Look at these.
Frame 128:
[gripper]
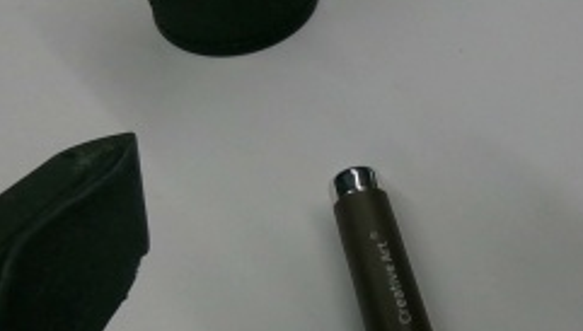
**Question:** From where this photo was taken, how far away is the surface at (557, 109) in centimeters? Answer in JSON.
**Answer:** {"value_cm": 19.9}

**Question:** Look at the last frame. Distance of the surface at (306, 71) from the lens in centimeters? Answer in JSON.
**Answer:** {"value_cm": 23.1}

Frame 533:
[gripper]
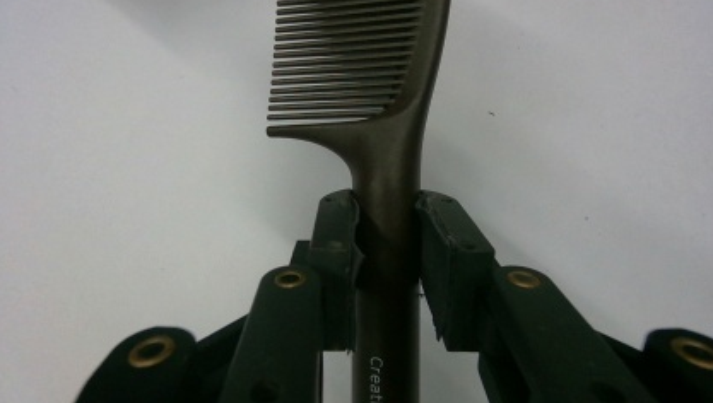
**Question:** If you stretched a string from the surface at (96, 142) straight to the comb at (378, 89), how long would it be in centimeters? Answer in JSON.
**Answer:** {"value_cm": 16.7}

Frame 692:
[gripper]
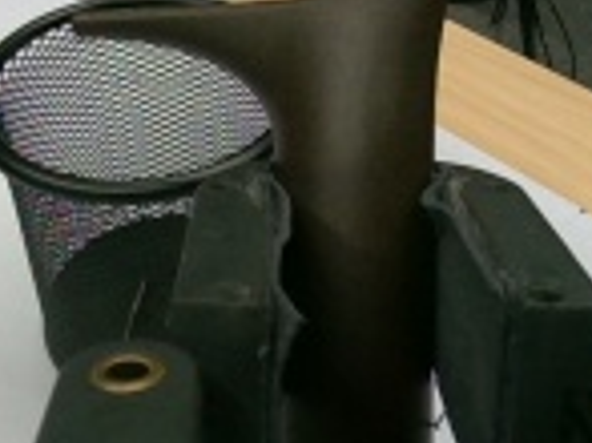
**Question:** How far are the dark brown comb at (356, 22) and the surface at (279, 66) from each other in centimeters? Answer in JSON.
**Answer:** {"value_cm": 0.8}

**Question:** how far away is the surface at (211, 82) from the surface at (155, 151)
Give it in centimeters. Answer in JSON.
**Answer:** {"value_cm": 2.9}

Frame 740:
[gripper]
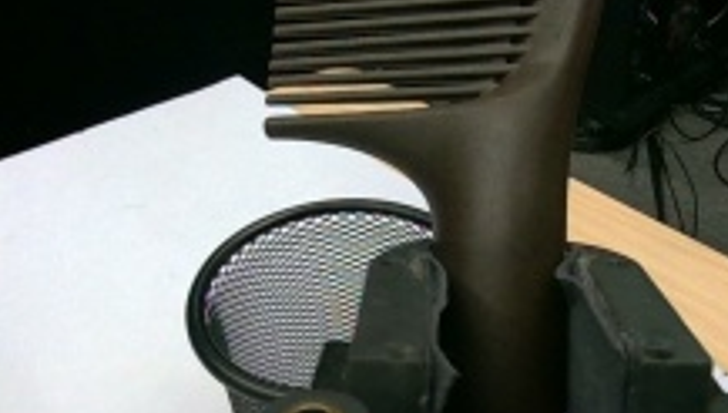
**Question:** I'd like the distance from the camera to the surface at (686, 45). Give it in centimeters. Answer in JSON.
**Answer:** {"value_cm": 167.8}

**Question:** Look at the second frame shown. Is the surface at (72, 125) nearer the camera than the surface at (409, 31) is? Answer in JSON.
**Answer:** {"value": false}

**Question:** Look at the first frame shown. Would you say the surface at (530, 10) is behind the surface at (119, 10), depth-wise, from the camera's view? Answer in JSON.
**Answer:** {"value": false}

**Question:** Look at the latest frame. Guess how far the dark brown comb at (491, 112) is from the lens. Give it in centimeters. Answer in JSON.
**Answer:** {"value_cm": 8.1}

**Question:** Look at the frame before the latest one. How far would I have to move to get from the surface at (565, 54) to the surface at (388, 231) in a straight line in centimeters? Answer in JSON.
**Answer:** {"value_cm": 154.4}

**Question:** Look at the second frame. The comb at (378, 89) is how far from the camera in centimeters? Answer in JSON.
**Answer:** {"value_cm": 8.1}

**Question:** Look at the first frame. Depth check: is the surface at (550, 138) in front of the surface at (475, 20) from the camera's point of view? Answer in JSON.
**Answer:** {"value": true}

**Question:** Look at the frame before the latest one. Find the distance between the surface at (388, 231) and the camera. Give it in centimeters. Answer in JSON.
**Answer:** {"value_cm": 8.2}

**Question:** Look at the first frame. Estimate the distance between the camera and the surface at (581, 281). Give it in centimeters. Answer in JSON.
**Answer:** {"value_cm": 16.2}

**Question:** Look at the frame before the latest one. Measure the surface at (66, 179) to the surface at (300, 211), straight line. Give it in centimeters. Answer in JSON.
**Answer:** {"value_cm": 12.8}

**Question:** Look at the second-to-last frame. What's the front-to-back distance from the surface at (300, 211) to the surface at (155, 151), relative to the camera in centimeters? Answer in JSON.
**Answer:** {"value_cm": 19.5}

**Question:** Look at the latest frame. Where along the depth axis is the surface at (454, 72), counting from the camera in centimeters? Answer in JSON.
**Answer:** {"value_cm": 8.4}

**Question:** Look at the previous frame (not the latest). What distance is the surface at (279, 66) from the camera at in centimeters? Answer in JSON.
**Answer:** {"value_cm": 8.2}

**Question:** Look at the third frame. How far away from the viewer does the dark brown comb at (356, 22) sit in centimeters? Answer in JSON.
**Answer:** {"value_cm": 8.1}

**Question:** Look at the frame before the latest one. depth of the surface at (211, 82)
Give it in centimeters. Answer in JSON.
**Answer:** {"value_cm": 27.1}

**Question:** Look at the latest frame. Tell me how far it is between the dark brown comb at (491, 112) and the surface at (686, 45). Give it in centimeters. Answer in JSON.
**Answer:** {"value_cm": 180.1}

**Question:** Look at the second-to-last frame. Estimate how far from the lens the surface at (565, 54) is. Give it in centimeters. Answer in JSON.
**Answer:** {"value_cm": 152.6}

